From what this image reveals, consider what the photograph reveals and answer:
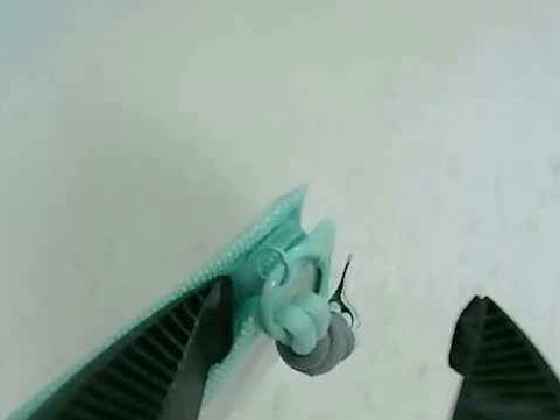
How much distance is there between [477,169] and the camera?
301 millimetres

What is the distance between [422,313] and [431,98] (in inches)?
4.91

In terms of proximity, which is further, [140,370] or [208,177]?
[208,177]

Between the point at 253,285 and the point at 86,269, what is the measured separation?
20.9 cm

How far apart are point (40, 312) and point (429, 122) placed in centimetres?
26.1

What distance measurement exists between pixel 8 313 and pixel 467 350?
30.1 cm

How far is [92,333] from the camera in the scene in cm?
31.3

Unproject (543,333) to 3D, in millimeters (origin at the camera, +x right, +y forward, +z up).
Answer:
(139, 283, -65)

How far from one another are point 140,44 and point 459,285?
0.25 meters

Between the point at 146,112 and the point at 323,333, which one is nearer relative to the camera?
the point at 323,333

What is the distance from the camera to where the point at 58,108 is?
342 millimetres

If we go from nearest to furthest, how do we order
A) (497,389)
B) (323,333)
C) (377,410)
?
(497,389), (323,333), (377,410)

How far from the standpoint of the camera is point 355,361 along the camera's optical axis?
0.29m

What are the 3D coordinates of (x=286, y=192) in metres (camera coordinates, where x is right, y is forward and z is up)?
(0.004, 0.312, 0.010)

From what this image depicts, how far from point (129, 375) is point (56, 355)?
0.819 ft

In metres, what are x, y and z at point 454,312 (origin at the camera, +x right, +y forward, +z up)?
(0.095, 0.290, -0.056)

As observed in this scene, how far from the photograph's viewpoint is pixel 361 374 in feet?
0.95

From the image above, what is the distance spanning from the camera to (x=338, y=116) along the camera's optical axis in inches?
12.45

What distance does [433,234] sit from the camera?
0.977ft

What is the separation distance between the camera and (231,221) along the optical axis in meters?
0.31

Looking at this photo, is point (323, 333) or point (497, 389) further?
point (323, 333)

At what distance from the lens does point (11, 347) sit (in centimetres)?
31.8

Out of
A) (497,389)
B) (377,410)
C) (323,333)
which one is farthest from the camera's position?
(377,410)
